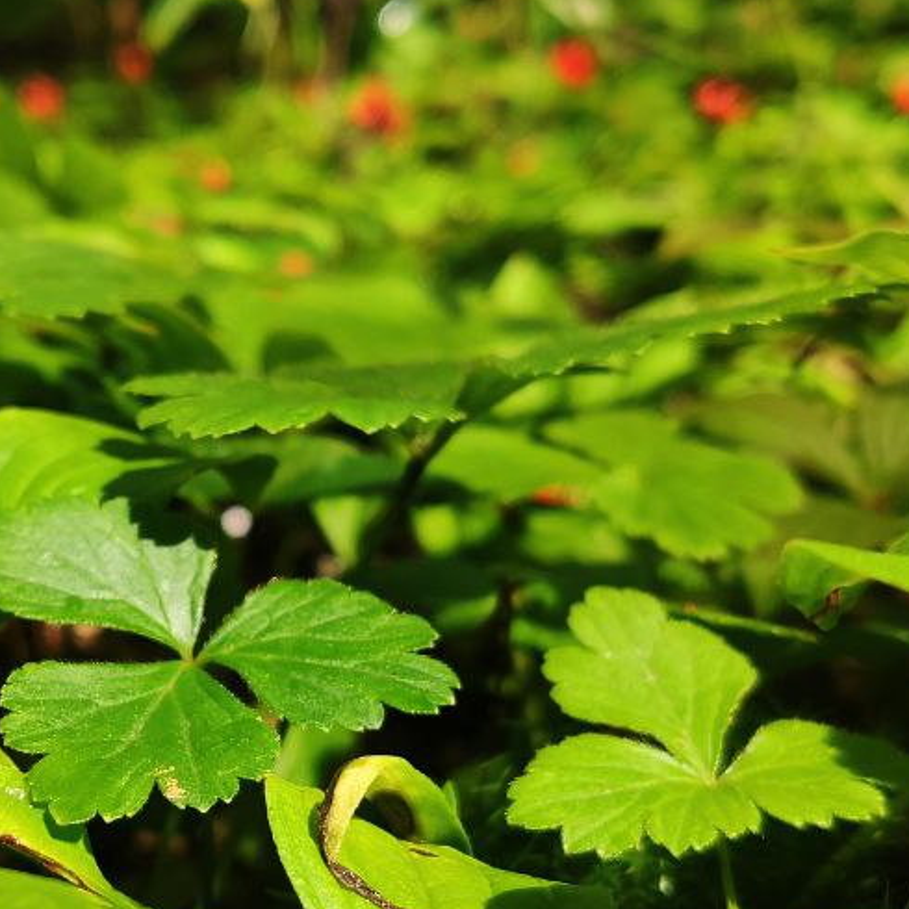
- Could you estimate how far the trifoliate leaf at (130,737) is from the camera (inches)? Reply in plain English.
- The estimated depth of the trifoliate leaf at (130,737) from the camera is 5.9 inches.
